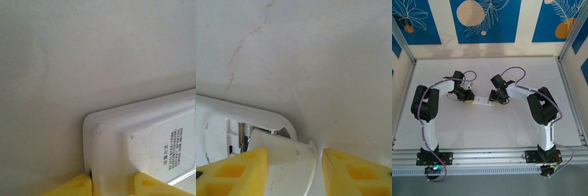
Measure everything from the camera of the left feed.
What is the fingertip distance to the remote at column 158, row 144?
About 3.0cm from the remote at column 158, row 144.

